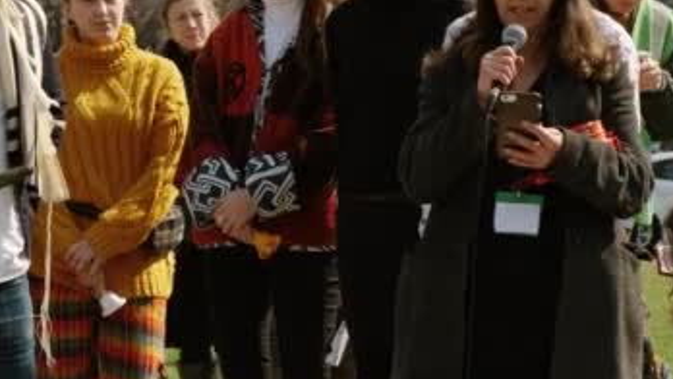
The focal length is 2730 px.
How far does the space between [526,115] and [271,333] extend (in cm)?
294

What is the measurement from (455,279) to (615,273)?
1.36ft

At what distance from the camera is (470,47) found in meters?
7.20

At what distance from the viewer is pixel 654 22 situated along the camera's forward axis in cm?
901

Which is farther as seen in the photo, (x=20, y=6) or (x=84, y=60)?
(x=84, y=60)

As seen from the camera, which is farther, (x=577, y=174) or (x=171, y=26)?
(x=171, y=26)

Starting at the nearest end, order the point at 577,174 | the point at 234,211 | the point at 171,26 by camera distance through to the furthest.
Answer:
the point at 577,174 → the point at 234,211 → the point at 171,26

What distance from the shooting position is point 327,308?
878cm

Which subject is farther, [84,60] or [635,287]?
[84,60]

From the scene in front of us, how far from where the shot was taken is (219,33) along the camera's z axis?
30.0ft

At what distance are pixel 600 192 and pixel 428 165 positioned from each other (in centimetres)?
44

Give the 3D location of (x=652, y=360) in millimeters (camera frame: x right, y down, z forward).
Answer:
(1062, 575, 9203)

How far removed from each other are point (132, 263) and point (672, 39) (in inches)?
76.2

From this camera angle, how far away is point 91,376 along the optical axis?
9114mm

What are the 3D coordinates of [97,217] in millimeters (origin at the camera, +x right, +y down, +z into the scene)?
(-795, 93, 9089)

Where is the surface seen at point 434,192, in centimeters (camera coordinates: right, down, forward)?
(25, 1, 701)

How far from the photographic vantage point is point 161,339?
9216 mm

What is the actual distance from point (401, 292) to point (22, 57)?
3.90 feet

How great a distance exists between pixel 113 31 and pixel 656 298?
15.8 m

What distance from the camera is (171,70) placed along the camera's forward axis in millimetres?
9317

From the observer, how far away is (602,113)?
7220 mm

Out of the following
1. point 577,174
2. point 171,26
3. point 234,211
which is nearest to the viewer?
point 577,174

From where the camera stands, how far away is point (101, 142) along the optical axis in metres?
9.12
